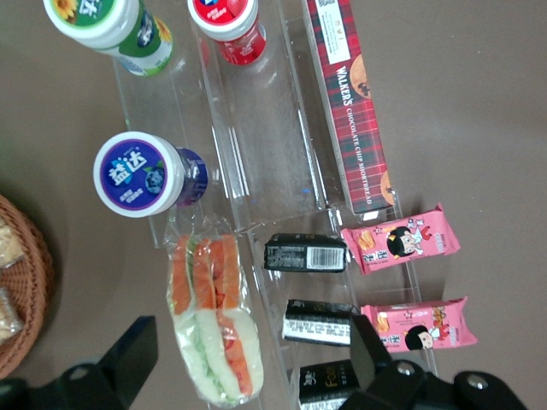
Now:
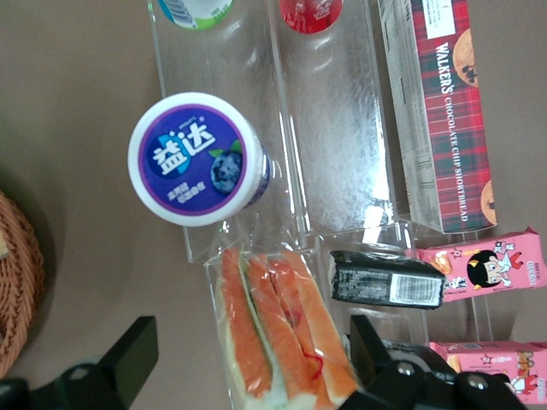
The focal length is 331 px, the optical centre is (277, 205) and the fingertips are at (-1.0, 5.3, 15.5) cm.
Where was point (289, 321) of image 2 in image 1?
[212, 277]
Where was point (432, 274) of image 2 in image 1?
[337, 245]
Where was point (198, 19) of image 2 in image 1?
[146, 69]
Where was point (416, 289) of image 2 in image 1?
[325, 257]
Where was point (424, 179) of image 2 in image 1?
[340, 173]
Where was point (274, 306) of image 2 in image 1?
[204, 269]
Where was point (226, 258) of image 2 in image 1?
[180, 241]
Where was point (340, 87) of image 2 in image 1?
[270, 105]
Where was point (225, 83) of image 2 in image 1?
[172, 112]
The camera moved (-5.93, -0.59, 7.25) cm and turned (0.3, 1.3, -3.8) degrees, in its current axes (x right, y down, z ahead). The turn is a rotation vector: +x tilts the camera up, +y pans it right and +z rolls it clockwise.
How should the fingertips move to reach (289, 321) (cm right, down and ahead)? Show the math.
Match in image 1: (212, 277)
Lens distortion: small
Corrected for the turn = (212, 277) rotated by (-0.3, -1.3, 3.8) degrees = (199, 274)
Parallax in x = 199 - 289 = -90 px
Pixels from centre = 199 - 277 = -78 px
Depth = (focal length · move right - pixels from centre · move ahead) / parallax = (331 · (-5.93) - (-78) · 7.25) / (-90) = (-1962.83 - (-565.5)) / (-90) = -1397.33 / (-90) = 15.5 cm
Right of the camera = (x - centre x) · depth / focal length = (289 - 277) · 15.5 / 331 = 0.6 cm
Down from the camera = (y - centre y) · depth / focal length = (321 - 205) · 15.5 / 331 = 5.4 cm
Offset = (right, down, depth) - fingertips = (0.6, 5.4, 15.5) - (-1.0, 5.3, 15.5) = (1.6, 0.1, 0.0) cm
Is that point where the fingertips would close? yes
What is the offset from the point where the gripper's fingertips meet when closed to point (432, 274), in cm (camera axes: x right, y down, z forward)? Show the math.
Match in image 1: (337, 245)
Lens distortion: small
Corrected for the turn = (337, 245) rotated by (-0.3, -1.3, 3.8) degrees = (326, 250)
Parallax in x = 326 - 432 = -106 px
Pixels from centre = 326 - 277 = 49 px
Depth = (focal length · move right - pixels from centre · move ahead) / parallax = (331 · (-5.93) - 49 · 7.25) / (-106) = (-1962.83 - 355.25) / (-106) = -2318.08 / (-106) = 21.9 cm
Right of the camera = (x - centre x) · depth / focal length = (432 - 277) · 21.9 / 331 = 10.3 cm
Down from the camera = (y - centre y) · depth / focal length = (274 - 205) · 21.9 / 331 = 4.6 cm
Offset = (right, down, depth) - fingertips = (10.3, 4.6, 21.9) - (-1.0, 5.3, 15.5) = (11.3, -0.7, 6.4) cm
Is that point where the fingertips would close? no
